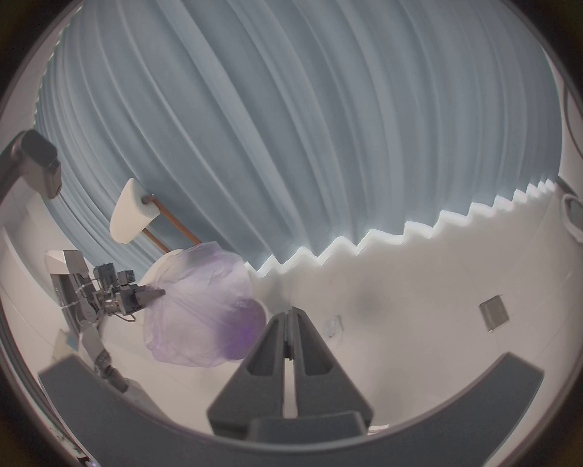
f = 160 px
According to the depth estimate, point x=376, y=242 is 82.0cm from the camera.
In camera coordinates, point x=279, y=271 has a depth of 97.8cm.
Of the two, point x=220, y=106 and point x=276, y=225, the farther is point x=276, y=225.
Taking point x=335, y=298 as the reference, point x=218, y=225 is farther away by 14.4cm.
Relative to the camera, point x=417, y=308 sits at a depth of 48.6cm.
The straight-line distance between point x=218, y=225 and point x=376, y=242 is 89.6cm.
